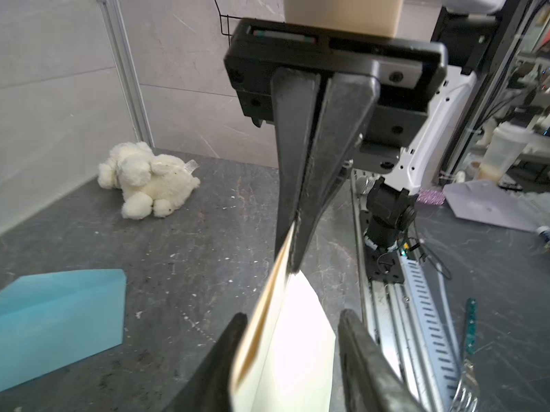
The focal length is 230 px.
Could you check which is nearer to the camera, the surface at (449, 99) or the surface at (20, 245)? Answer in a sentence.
Comparing the surface at (449, 99) and the surface at (20, 245), the smaller distance from the camera belongs to the surface at (449, 99).

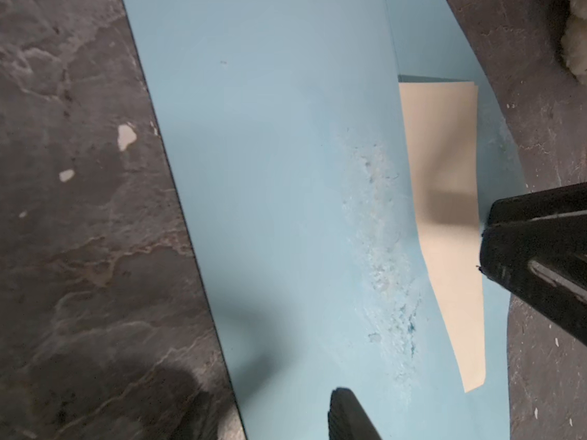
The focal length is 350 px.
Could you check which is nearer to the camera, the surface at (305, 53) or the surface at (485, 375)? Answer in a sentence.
Comparing the surface at (305, 53) and the surface at (485, 375), the smaller distance from the camera belongs to the surface at (305, 53).

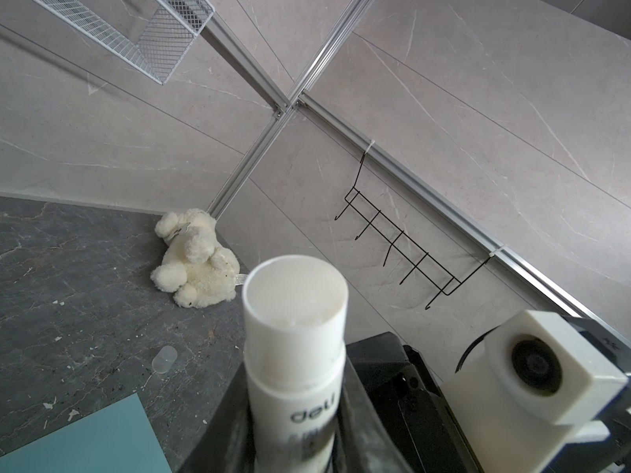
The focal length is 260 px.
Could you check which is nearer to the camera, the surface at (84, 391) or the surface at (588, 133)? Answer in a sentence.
Comparing the surface at (84, 391) and the surface at (588, 133), the smaller distance from the camera belongs to the surface at (84, 391).

